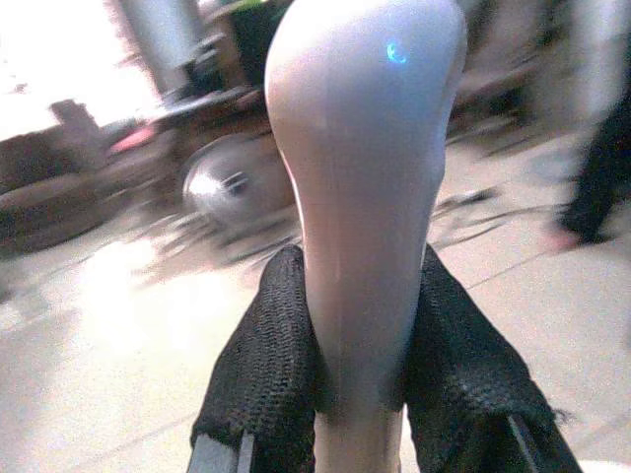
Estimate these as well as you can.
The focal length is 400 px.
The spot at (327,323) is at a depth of 2.6 inches.
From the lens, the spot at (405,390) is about 3.0 inches away.
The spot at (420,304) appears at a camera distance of 2.8 inches.
